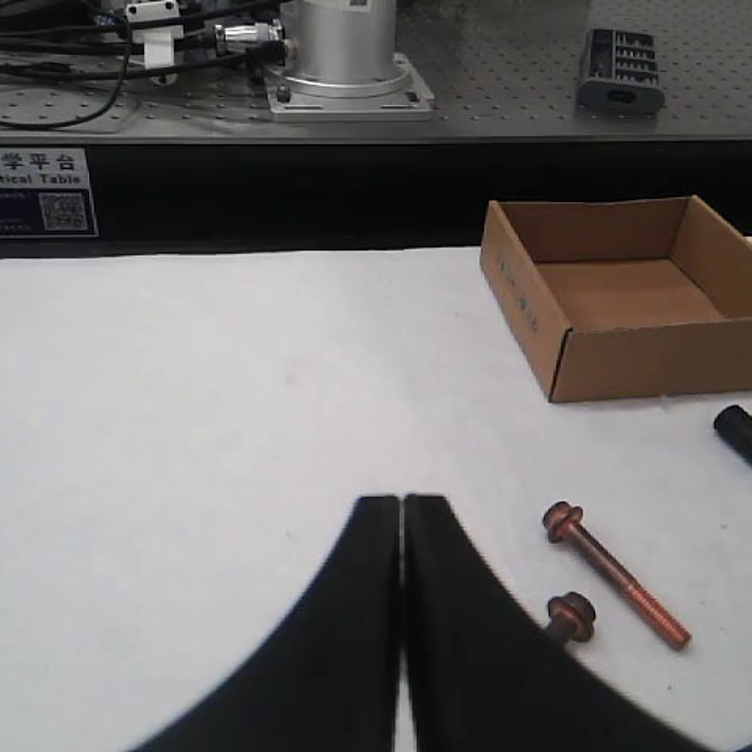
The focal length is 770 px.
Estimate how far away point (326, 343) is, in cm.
45.7
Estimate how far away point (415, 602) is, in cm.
9.8
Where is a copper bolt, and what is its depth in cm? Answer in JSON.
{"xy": [564, 517], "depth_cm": 33.9}
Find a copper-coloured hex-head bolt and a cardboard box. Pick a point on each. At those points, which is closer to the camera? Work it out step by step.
Copper-coloured hex-head bolt: pixel (571, 611), depth ≈ 30.3 cm
Cardboard box: pixel (633, 298), depth ≈ 51.5 cm
Comparison: 30.3 < 51.5
Answer: copper-coloured hex-head bolt
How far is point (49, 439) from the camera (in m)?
0.38
